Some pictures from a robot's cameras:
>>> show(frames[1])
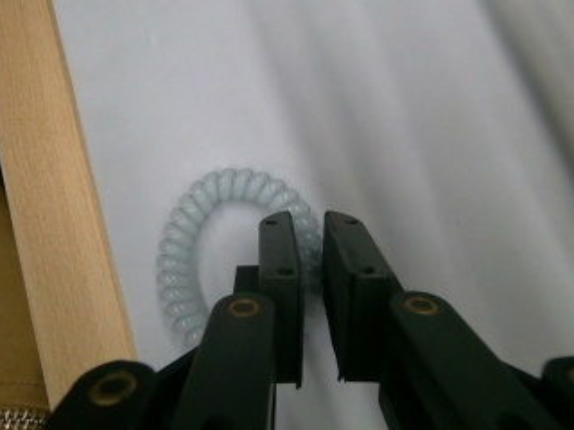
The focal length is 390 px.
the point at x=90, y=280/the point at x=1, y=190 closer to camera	the point at x=90, y=280
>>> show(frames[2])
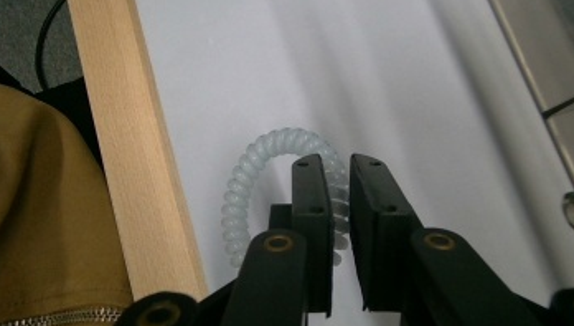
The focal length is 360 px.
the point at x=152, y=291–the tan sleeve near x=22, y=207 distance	8.5 centimetres
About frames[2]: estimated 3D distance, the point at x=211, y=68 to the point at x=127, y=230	8.7 centimetres
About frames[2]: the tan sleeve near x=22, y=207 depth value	19.0 centimetres
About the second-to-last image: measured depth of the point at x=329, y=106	12.4 centimetres
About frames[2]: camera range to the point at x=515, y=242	14.5 centimetres
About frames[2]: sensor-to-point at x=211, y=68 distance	16.9 centimetres
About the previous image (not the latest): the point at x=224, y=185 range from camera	10.8 centimetres
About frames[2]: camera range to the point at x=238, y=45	17.0 centimetres
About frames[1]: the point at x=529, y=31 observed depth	12.9 centimetres
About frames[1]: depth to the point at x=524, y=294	11.3 centimetres
